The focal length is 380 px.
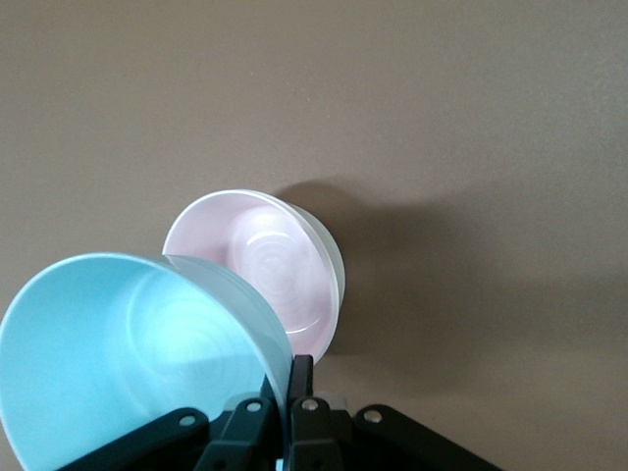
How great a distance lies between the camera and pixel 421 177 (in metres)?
0.218

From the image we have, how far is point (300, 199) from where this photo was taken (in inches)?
9.78

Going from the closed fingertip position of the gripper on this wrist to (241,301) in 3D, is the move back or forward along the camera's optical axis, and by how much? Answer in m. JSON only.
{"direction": "back", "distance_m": 0.025}

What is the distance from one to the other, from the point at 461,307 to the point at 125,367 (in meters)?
0.179

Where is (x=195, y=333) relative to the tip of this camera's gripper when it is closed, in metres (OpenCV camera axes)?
(-0.045, -0.015, 0.011)

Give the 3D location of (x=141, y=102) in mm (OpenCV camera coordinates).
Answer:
(-134, -103, 288)

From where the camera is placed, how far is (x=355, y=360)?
24.9cm

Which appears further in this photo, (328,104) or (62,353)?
(328,104)

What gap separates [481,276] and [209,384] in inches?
6.09

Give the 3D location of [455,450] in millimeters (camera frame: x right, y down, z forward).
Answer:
(35, 53, 94)

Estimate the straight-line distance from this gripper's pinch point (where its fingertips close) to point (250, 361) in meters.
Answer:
0.021

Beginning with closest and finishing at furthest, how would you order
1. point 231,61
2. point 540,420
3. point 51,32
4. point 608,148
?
point 608,148
point 540,420
point 231,61
point 51,32

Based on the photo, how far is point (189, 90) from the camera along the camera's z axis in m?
0.270

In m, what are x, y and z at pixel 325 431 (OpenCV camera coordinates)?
(0.002, 0.052, 0.102)

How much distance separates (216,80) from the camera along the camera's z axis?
0.261 m

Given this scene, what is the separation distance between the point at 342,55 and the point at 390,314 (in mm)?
159

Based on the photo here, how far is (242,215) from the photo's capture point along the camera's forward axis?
0.815 feet

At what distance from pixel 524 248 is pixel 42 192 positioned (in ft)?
1.302

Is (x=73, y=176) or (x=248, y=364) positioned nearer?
(x=248, y=364)

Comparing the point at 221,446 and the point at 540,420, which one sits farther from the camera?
the point at 540,420

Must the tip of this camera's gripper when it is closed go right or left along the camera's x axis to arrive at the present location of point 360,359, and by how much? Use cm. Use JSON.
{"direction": "right", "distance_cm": 4.0}

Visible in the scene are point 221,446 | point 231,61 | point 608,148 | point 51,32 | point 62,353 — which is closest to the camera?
point 221,446

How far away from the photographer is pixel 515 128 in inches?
7.80

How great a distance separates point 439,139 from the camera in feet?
0.699

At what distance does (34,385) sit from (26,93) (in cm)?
30.9

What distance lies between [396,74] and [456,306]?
13.8cm

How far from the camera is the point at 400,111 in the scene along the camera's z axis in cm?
21.7
